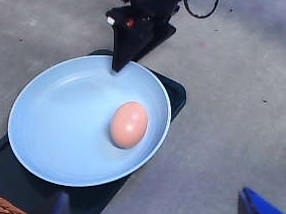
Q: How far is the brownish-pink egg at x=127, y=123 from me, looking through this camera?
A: 55.4 cm.
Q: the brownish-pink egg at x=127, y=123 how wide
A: 4.4 cm.
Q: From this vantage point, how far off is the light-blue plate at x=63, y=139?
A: 58.0 cm.
